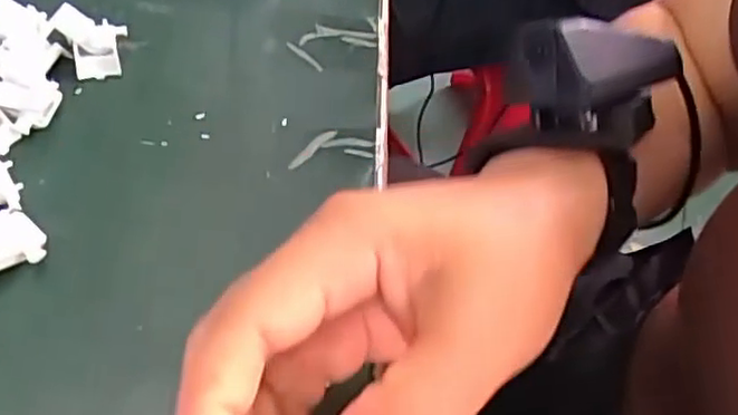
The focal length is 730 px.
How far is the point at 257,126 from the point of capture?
1.139 feet

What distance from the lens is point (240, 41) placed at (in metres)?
0.38

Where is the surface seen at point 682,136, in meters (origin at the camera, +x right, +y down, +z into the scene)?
(0.136, -0.031, 0.331)

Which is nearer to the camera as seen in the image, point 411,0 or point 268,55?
point 268,55

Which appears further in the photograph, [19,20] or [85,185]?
[19,20]

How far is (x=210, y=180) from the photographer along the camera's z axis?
33.1 centimetres

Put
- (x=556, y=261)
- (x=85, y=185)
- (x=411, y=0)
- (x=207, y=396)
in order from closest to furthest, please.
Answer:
(x=207, y=396)
(x=556, y=261)
(x=85, y=185)
(x=411, y=0)

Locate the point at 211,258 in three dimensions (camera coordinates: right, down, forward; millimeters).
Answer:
(-67, 21, 308)

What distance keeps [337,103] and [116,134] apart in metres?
0.11

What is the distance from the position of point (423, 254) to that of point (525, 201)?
4.7 cm

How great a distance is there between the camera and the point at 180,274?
0.30 metres

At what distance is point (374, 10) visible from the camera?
409mm

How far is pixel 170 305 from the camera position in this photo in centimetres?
29.2

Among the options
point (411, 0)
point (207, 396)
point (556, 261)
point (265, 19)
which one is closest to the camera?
point (207, 396)

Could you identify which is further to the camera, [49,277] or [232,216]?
[232,216]

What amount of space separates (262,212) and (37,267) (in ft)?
0.32

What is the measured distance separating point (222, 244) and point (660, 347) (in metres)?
0.23

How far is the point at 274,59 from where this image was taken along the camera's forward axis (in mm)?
374

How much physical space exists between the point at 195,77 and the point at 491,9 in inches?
19.30

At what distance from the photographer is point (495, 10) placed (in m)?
0.77

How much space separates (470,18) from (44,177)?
0.57m

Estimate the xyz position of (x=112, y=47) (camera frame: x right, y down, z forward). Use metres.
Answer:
(-0.128, -0.080, 0.351)

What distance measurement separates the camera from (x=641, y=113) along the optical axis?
0.855 feet
